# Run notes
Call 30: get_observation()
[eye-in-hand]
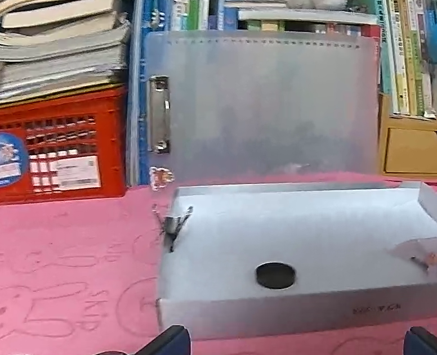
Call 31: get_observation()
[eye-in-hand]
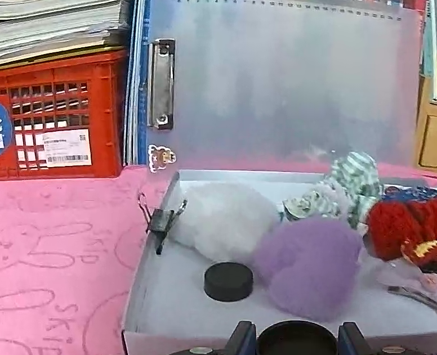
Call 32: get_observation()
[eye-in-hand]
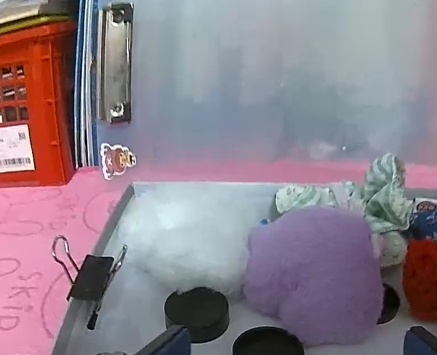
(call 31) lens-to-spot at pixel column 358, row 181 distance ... 13.2 in
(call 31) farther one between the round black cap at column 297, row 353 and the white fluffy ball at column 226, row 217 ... the white fluffy ball
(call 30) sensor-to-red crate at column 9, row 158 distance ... 21.8 in
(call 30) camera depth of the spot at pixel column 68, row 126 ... 21.5 in
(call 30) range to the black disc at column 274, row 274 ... 13.7 in
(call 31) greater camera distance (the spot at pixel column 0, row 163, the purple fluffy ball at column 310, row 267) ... the spot at pixel column 0, row 163
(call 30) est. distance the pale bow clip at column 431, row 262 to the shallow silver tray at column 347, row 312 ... 4.7 in
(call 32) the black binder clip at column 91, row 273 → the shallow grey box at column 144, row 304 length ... 1.5 in
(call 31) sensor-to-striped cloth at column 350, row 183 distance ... 13.5 in
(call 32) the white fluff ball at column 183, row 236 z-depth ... 8.7 in
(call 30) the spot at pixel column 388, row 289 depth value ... 10.6 in
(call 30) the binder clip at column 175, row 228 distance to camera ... 15.1 in
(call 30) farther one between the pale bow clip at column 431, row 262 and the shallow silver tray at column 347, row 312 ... the pale bow clip
